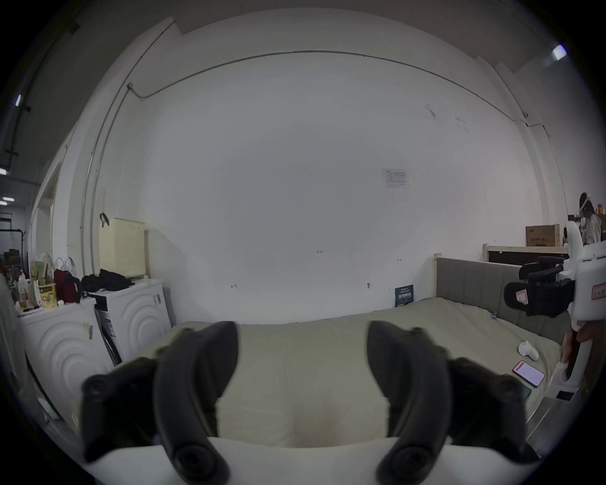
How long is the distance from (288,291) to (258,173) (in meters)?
0.89

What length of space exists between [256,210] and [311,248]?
0.47 metres

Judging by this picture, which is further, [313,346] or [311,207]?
[311,207]

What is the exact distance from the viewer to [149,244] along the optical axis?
4.009 feet

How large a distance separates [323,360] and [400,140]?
1.71m

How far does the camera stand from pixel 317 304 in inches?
48.24

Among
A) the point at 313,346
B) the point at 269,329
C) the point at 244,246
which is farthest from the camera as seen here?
the point at 244,246

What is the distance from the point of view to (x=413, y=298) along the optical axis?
124.1 cm

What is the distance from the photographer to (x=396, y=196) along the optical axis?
4.119 ft

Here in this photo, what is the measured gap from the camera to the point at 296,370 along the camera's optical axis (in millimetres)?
623

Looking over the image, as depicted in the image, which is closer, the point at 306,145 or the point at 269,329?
the point at 269,329

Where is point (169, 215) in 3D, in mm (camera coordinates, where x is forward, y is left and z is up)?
(1226, 1115, 229)

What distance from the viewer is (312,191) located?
4.082 feet

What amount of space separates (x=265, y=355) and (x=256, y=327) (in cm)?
36.2

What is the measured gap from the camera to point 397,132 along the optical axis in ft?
4.13

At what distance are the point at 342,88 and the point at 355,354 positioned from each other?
2055mm

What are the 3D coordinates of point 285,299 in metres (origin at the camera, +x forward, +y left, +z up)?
(1.223, 0.125, -0.397)

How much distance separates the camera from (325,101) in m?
1.25

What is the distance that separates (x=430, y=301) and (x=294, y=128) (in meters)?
1.71

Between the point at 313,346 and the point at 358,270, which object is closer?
the point at 313,346

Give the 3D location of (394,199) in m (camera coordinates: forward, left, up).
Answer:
(1.255, -0.710, 0.343)

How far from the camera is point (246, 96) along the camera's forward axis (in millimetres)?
1238

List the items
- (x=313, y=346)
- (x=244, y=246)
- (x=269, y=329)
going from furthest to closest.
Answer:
(x=244, y=246) → (x=269, y=329) → (x=313, y=346)
